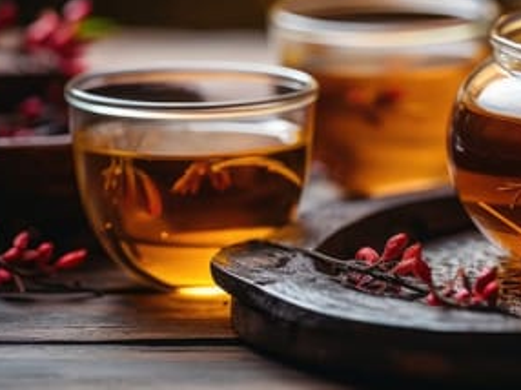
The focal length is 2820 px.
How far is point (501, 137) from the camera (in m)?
0.699
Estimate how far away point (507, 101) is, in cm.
70.8
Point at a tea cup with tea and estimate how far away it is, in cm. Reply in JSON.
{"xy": [188, 161], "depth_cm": 73.0}
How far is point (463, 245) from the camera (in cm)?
78.1
